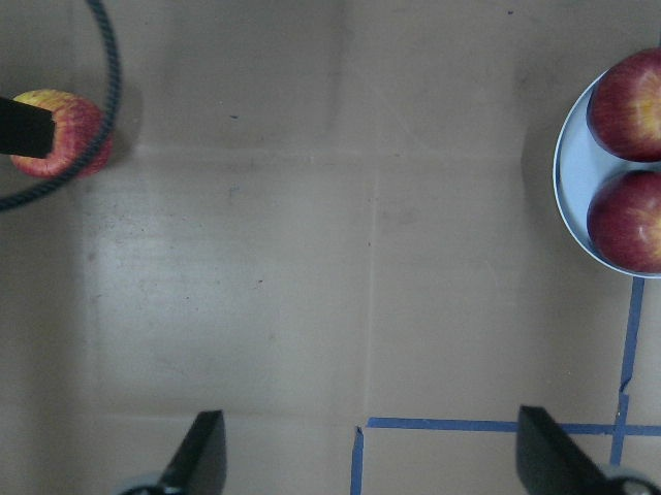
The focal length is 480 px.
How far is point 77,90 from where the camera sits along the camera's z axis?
394 millimetres

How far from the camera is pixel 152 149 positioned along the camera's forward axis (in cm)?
40.0

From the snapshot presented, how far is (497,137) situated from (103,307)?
36.8 centimetres

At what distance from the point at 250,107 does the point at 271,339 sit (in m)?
0.200

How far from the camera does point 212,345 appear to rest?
424 millimetres

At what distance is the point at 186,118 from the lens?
39.6 centimetres

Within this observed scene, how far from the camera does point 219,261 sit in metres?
0.413

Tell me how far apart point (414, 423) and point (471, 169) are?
23.1 centimetres

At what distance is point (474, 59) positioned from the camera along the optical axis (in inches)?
15.18

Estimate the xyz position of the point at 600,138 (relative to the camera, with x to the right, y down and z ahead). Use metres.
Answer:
(0.198, -0.080, 0.358)

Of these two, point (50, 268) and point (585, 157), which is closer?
point (585, 157)

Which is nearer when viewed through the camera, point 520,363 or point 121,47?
point 121,47

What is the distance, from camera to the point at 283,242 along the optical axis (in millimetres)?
410

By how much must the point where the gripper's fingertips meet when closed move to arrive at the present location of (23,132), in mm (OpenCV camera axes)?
(-179, -120, 95)

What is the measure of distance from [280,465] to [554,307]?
284mm

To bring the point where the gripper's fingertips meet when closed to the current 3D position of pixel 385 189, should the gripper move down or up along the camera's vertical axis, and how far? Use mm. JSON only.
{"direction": "up", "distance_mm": 107}

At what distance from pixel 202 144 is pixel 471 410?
0.331m

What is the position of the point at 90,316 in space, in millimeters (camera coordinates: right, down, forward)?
(-218, 64, 422)

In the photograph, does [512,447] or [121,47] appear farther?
[512,447]

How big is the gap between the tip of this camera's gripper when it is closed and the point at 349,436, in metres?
0.298

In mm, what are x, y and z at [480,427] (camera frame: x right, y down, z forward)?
(130, 166, 431)

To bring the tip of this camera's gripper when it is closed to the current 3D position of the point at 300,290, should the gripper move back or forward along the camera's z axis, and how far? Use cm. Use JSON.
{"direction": "forward", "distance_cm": 25.6}

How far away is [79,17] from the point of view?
38.6 centimetres

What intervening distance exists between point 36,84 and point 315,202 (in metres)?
0.251

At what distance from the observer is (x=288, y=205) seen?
40.5 centimetres
